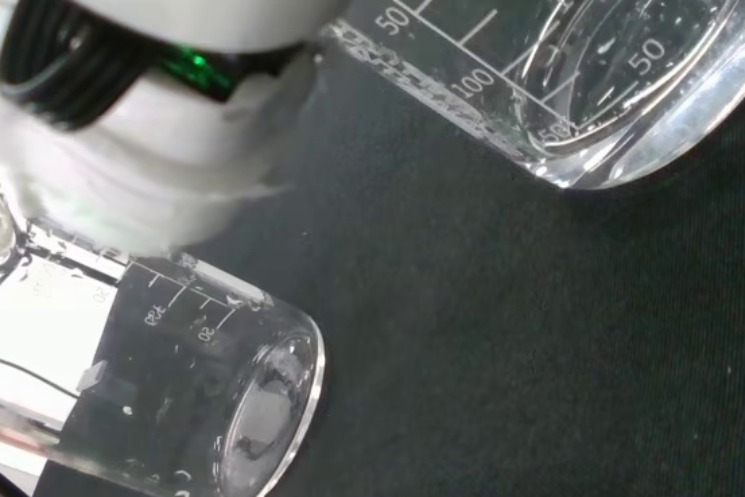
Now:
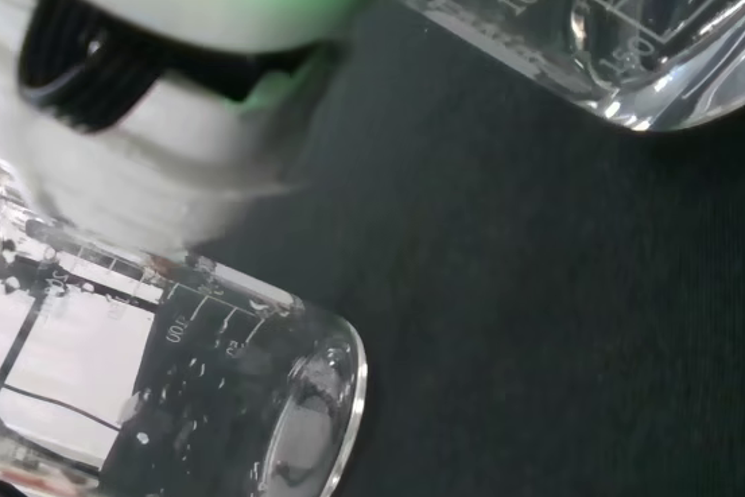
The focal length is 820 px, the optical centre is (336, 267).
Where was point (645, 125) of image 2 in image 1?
[566, 185]
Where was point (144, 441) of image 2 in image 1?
[129, 413]
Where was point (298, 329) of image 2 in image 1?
[265, 321]
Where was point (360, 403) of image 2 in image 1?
[317, 389]
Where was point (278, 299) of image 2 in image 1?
[251, 295]
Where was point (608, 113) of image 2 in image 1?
[538, 173]
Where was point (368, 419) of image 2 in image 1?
[323, 404]
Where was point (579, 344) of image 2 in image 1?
[500, 355]
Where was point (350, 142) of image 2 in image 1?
[317, 149]
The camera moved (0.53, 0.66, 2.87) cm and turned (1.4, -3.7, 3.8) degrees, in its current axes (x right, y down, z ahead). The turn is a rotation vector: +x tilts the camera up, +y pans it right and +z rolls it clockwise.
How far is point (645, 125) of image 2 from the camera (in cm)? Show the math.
In image 1: (566, 185)
Lens distortion: small
Without the rotation = (566, 185) rotated by (-1.4, 3.7, -3.8) degrees = (618, 187)
Disparity in y = 187 - 125 = 62 px
Pixels from centre = 187 - 267 = -80 px
Depth = (focal length * move down - pixels from centre * move ahead) / disparity = (820 * 0.66 - (-80) * 2.87) / 62 = (541.2 - (-229.6)) / 62 = 770.8 / 62 = 12.4 cm
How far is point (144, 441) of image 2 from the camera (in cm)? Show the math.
In image 1: (129, 413)
Lens distortion: small
Without the rotation = (129, 413) rotated by (-1.4, 3.7, -3.8) degrees = (194, 443)
Disparity in x = 194 - 144 = 50 px
Pixels from centre = 194 - 336 = -142 px
Depth = (focal length * move right - pixels from centre * move ahead) / disparity = (820 * 0.53 - (-142) * 2.87) / 50 = (434.6 - (-407.54)) / 50 = 842.14 / 50 = 16.8 cm
